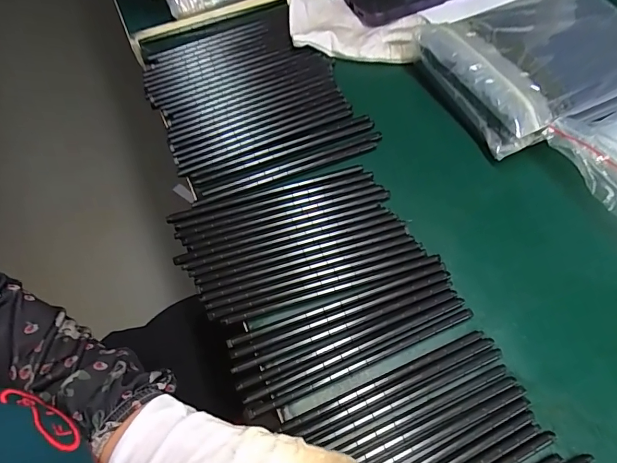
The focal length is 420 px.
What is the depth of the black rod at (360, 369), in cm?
29.0
